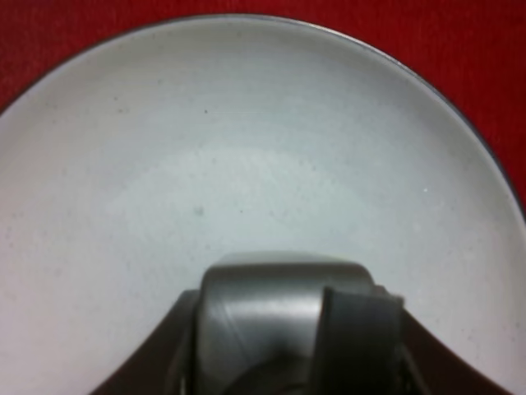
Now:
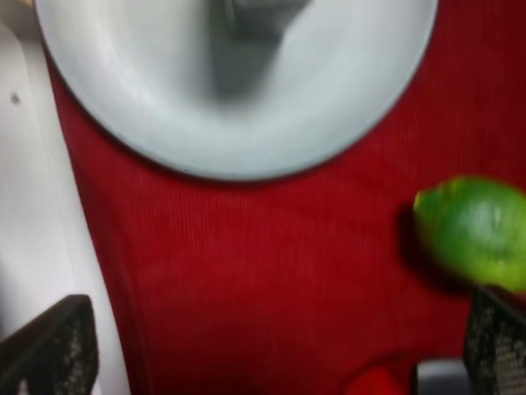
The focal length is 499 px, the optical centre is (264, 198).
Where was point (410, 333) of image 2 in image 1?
out of view
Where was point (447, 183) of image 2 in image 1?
out of view
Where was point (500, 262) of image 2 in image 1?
out of view
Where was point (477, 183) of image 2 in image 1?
out of view
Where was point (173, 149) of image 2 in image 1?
out of view
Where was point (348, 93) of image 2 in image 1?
out of view
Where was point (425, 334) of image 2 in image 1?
out of view
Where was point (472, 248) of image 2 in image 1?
out of view
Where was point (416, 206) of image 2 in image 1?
out of view
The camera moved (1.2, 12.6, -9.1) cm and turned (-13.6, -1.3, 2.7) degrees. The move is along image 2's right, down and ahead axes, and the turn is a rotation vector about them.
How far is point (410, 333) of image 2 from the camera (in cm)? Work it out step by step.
Match in image 1: out of view, so can't triangulate
Depth: about 34.0 cm
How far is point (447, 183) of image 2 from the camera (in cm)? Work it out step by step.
Match in image 1: out of view, so can't triangulate
Depth: about 29.0 cm
